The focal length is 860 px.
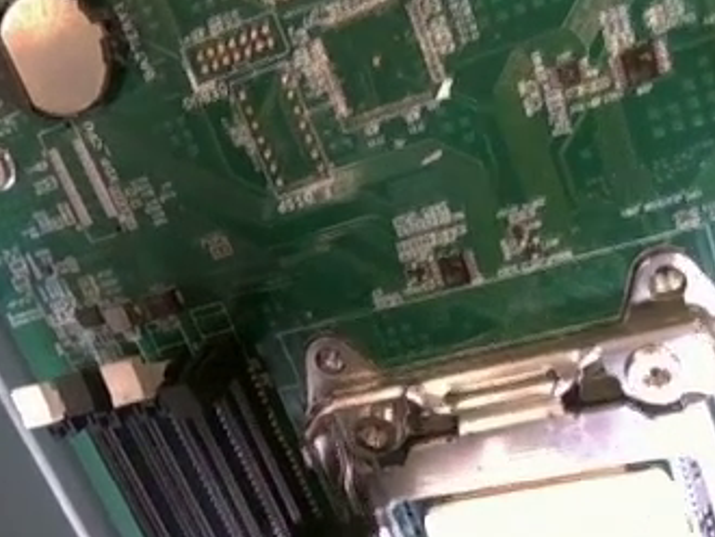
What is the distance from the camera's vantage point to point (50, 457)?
170mm

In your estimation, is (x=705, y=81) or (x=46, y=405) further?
(x=46, y=405)

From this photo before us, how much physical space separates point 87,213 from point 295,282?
4.0cm

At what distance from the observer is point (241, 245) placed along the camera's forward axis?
0.486ft

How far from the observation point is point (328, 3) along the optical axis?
129 mm

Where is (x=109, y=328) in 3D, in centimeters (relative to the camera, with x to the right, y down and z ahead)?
(-4.8, 1.2, 16.1)

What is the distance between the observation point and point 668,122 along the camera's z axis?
12.6cm

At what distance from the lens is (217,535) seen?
17.1 cm

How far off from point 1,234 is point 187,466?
0.190 ft

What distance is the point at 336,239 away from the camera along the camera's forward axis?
0.472ft

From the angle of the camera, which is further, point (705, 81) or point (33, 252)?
point (33, 252)

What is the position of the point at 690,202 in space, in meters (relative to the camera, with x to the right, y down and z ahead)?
(0.048, -0.010, 0.130)

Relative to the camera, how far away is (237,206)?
0.476ft

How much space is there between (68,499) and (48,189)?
0.219 feet

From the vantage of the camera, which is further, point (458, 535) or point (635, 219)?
point (458, 535)

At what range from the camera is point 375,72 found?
0.431 feet
